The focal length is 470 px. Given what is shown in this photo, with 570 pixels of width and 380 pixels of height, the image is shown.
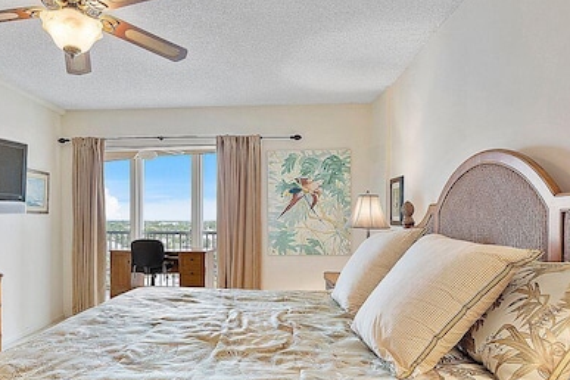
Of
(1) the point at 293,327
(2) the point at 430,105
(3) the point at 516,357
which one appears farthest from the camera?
(2) the point at 430,105

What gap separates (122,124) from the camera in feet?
17.9

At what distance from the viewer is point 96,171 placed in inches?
210

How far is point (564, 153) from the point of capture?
6.01 feet

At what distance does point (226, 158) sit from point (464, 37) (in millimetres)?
3079

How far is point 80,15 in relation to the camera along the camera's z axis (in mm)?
2222

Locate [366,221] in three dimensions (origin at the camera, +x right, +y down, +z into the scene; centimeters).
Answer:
(71, 29, 429)

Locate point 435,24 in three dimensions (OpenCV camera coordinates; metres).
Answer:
(0.93, -1.03, 3.18)

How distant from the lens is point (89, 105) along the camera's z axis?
5.19m

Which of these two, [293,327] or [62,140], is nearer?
[293,327]

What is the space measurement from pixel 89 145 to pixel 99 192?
0.56 m

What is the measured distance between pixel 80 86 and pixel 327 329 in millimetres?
3574

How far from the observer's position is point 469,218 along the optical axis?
2341 millimetres

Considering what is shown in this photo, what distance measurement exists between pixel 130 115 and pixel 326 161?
2.32 metres

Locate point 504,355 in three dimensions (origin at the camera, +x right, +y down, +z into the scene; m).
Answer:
(0.61, 0.47, 1.37)

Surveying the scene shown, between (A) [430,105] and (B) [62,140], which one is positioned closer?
(A) [430,105]

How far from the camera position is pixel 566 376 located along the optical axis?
1.29 metres

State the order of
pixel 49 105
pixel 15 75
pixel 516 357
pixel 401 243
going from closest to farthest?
pixel 516 357 < pixel 401 243 < pixel 15 75 < pixel 49 105

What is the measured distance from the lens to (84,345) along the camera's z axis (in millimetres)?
1639

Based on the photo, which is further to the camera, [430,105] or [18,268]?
[18,268]

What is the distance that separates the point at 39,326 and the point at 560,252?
4.87m

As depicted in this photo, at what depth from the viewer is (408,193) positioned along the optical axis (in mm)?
3960

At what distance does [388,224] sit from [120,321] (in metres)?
3.16
